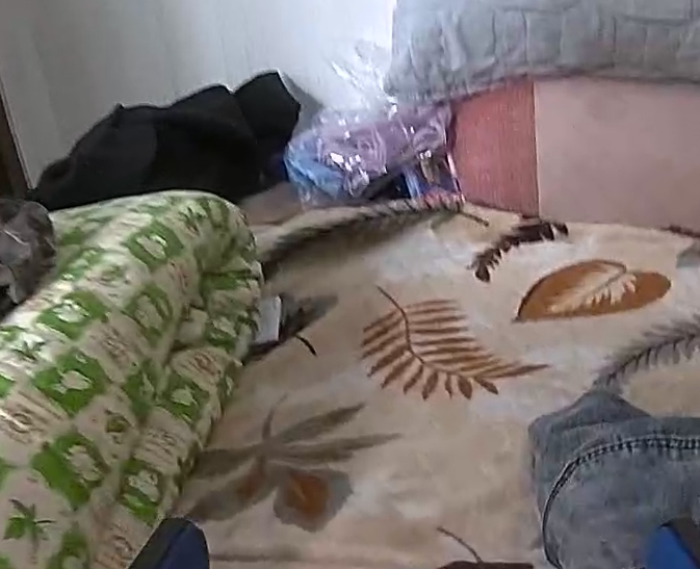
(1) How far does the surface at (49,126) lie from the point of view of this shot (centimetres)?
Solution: About 117.2 cm.
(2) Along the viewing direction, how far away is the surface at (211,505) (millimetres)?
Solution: About 427 mm.
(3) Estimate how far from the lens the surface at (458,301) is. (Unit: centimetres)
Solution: About 62.8 cm.
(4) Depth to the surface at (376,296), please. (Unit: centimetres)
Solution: About 64.1 cm.
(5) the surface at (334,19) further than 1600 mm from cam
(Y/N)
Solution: N.
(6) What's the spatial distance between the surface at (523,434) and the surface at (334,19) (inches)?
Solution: About 30.4 in.
